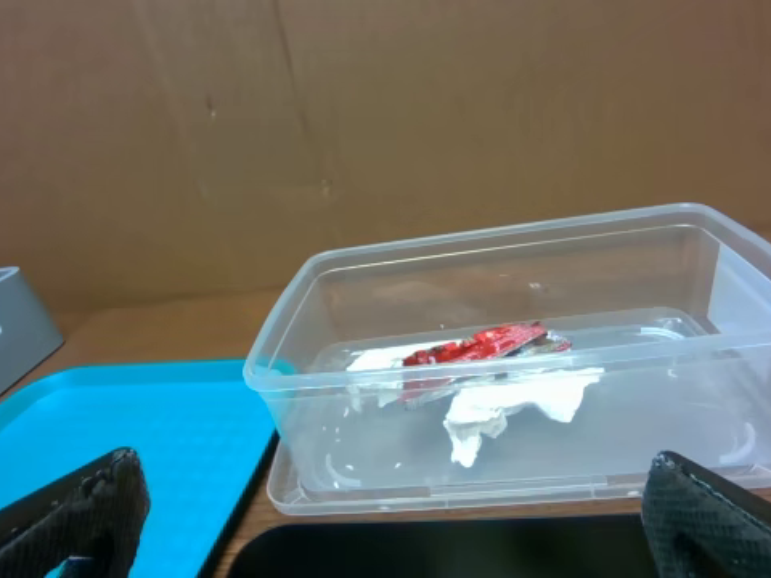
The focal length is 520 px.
The separation between the fingertips and the teal tray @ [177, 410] measures 0.412 metres.
